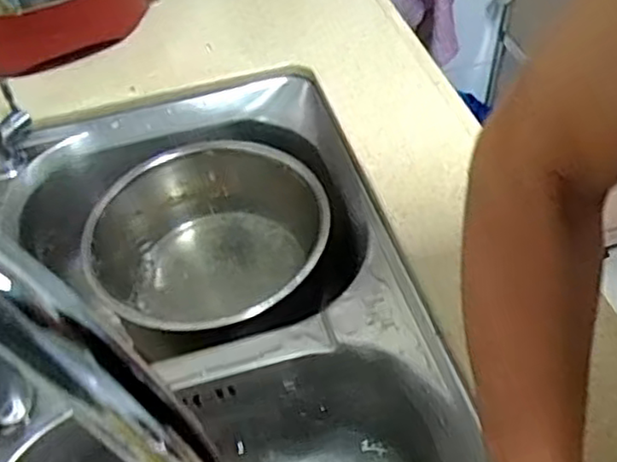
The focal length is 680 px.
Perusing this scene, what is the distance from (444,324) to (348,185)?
0.191 metres

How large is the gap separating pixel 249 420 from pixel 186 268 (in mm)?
198

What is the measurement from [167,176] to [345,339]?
294 millimetres

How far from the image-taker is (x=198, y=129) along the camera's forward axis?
2.438 feet

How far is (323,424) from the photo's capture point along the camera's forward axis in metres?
0.554

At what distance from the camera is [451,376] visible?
1.687 ft

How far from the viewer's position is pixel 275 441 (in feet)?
1.835

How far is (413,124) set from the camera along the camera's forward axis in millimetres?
666

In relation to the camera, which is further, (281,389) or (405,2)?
(405,2)

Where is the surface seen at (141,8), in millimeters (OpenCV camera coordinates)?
(-198, -264, 802)

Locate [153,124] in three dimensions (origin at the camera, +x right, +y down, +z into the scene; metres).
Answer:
(-0.169, -0.117, 0.736)

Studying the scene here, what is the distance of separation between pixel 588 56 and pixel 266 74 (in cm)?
48.0

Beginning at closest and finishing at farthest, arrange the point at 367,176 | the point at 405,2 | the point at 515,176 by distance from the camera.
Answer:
the point at 515,176, the point at 367,176, the point at 405,2

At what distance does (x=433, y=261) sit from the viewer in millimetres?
560

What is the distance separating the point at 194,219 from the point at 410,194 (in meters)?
0.254

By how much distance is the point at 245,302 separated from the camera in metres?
0.708

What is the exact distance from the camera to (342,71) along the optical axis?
741 millimetres

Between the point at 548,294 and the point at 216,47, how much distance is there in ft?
1.787

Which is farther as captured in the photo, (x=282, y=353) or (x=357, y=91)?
(x=357, y=91)

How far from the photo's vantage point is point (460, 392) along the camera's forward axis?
50.5cm

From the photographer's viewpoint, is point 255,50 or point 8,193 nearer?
point 8,193

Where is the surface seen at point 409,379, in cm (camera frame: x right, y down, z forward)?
(7.8, 11.5, 52.3)

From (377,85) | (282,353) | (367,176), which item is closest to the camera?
(282,353)
